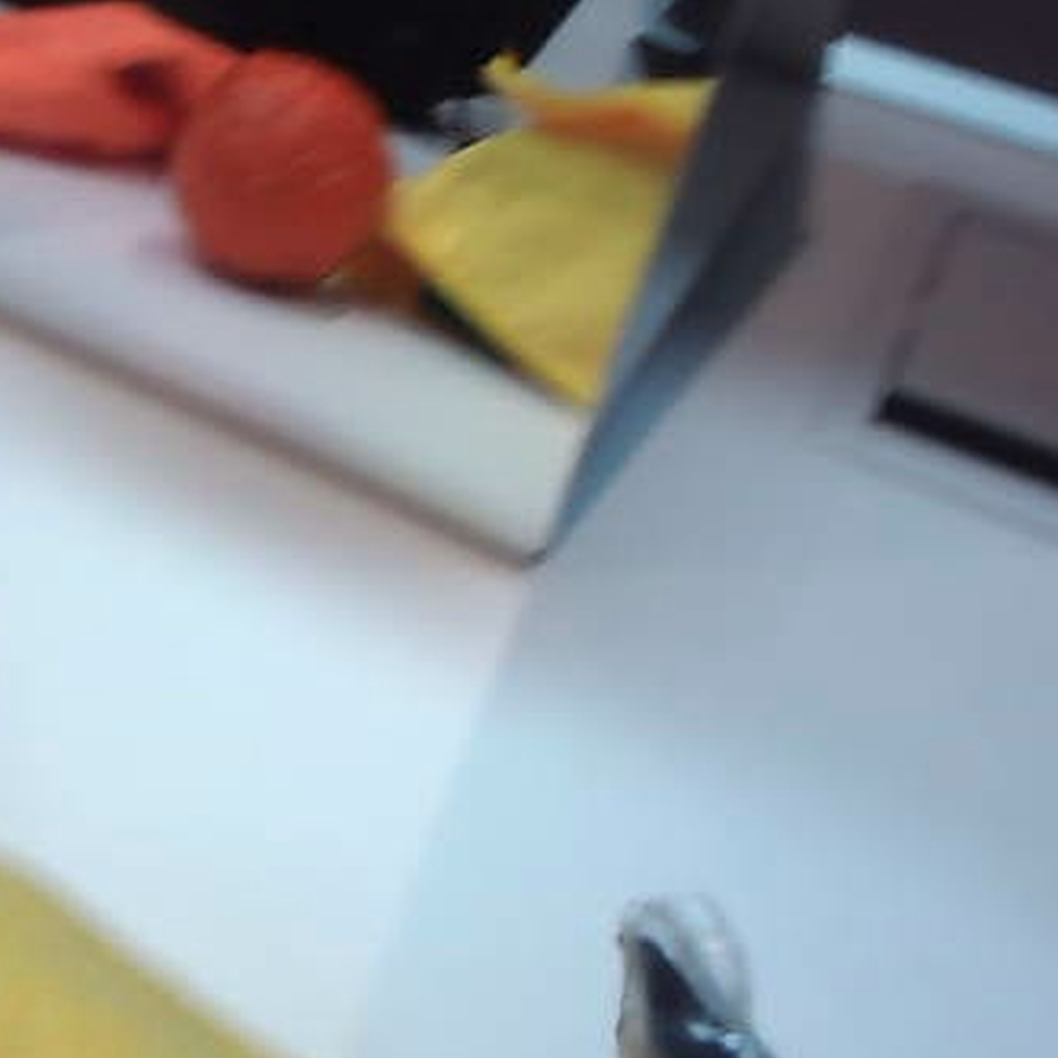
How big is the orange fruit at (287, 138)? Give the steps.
Actual size: about 5.3 cm
Edges: (257, 283), (305, 58)
Size in the image = sqrt((305 - 257)^2 + (283 - 58)^2) = 230 px
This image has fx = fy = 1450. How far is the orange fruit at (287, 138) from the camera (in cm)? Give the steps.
Distance = focal length * actual size / size in the image = 1450 * 5.3 / 230 = 33.4 cm
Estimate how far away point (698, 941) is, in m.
0.271
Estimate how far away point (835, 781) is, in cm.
29.5
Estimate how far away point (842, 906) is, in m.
0.278
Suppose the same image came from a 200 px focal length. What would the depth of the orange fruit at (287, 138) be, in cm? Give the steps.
Distance = focal length * actual size / size in the image = 200 * 5.3 / 230 = 4.6 cm
